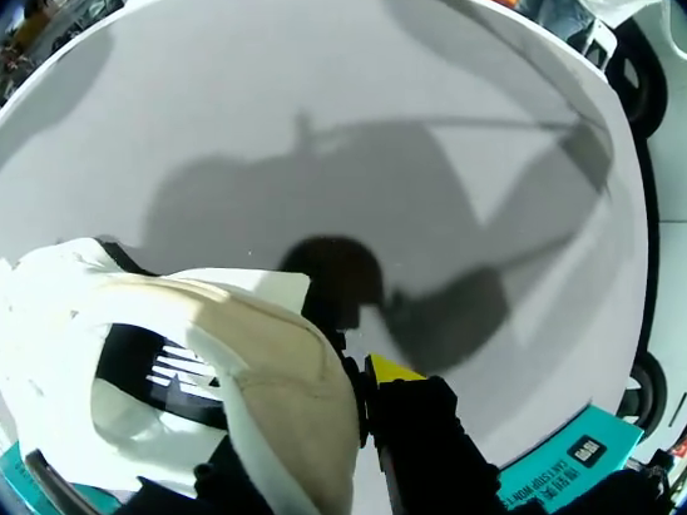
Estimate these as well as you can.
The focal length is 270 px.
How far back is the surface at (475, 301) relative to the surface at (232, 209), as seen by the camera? 1.2 in.
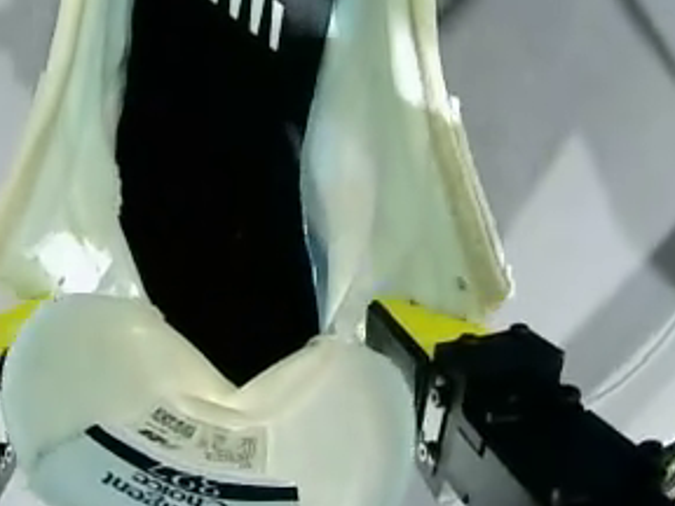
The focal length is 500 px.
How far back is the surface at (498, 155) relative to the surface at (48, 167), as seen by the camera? 5.6 in.
